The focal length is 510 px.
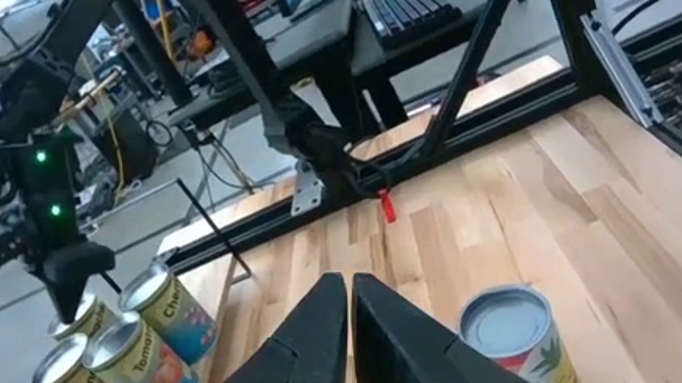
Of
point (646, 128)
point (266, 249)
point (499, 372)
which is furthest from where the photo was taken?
point (266, 249)

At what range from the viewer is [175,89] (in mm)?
1167

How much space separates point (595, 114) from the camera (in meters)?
0.647

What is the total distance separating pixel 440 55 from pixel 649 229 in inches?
24.81

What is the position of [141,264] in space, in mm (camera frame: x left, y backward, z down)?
(1245, -3057, 459)

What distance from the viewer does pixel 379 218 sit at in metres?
0.691

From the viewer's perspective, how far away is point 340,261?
652 millimetres

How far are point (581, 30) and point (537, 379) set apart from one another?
460mm

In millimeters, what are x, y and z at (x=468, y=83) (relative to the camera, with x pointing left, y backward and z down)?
(-162, -668, -138)

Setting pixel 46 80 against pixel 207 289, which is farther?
pixel 207 289

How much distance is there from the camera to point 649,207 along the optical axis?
49.0 centimetres

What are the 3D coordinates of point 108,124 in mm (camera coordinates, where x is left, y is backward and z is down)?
(2153, -4546, -622)

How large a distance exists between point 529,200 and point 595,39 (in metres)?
0.213

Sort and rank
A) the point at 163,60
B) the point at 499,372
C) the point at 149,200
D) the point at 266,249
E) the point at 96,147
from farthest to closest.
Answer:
the point at 96,147
the point at 149,200
the point at 163,60
the point at 266,249
the point at 499,372

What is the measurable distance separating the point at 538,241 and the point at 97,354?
44.4 centimetres

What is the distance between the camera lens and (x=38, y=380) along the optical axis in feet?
1.543

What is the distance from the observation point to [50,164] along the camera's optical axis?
50.9 centimetres

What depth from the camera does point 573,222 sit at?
51.9 centimetres

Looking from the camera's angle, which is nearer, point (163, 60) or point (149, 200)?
point (163, 60)

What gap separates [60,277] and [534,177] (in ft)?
1.735

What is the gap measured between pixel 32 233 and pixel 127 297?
0.119 metres

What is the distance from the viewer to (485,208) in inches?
23.66

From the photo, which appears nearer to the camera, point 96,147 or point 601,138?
point 601,138
